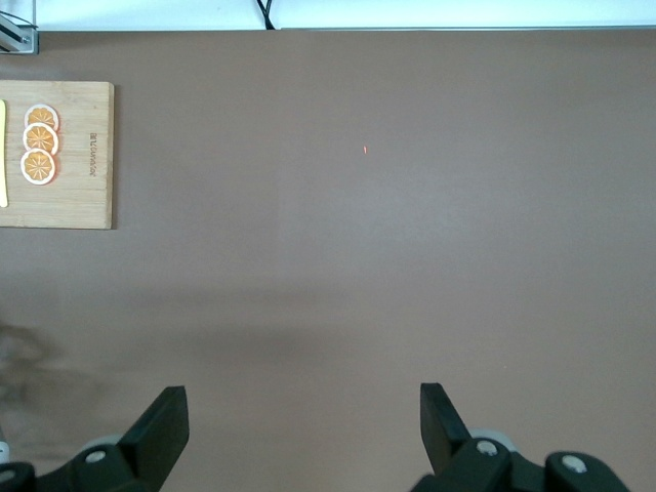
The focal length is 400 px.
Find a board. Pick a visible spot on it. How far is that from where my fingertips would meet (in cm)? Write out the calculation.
Where the fingertips would meet: at (304, 392), depth ≈ 16.4 cm
Board: at (74, 200), depth ≈ 63.9 cm
Forward = object depth − fingertip depth = 63.9 − 16.4 = 47.5 cm
Right of the fingertips ≈ -40.6 cm
Down from the fingertips ≈ -13.7 cm
Total distance = √(forward² + right² + down²) = √(47.5² + (-40.6)² + (-13.7)²) = 64.0 cm
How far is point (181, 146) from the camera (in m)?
0.643
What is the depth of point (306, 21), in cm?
63.2
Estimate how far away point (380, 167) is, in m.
0.631
